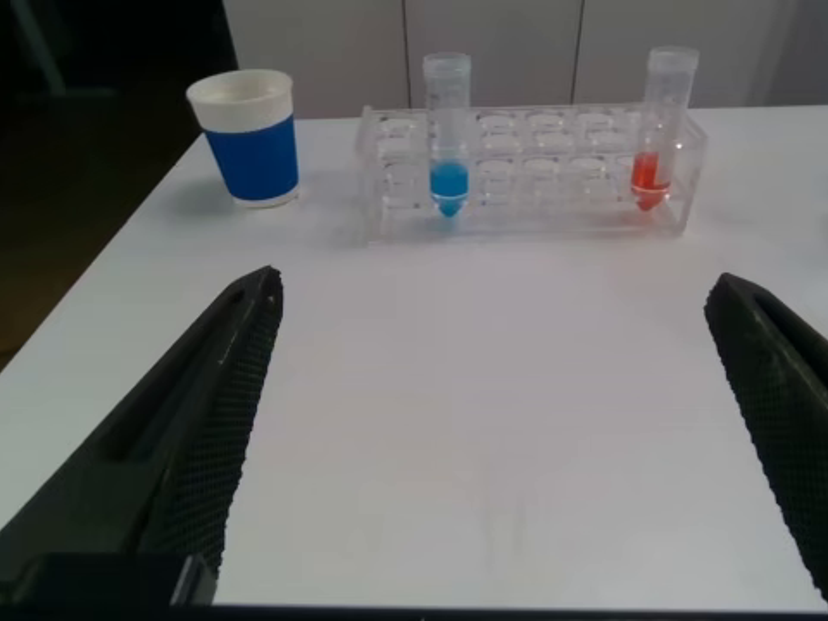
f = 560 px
- Need the blue-sleeved paper cup at (250, 123)'s length.
- 10.9 cm
- Give me the width of the blue-sleeved paper cup at (250, 123), please.
- 6.3 cm
- Guess how far the blue-sleeved paper cup at (250, 123) is from the lens.
- 41.1 cm
